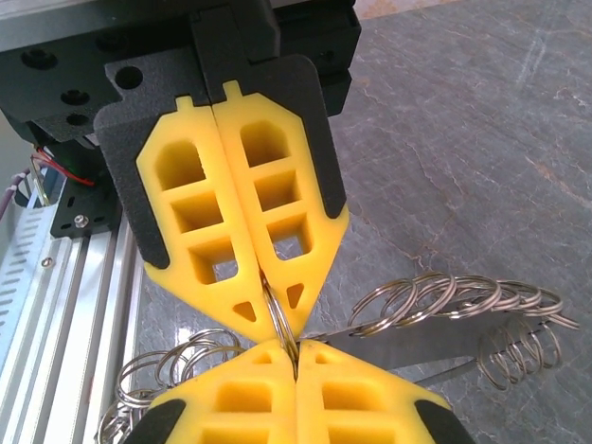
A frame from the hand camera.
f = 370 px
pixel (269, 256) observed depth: 93 millimetres
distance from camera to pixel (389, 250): 323 millimetres
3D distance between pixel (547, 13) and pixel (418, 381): 571 millimetres
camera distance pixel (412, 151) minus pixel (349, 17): 279 millimetres
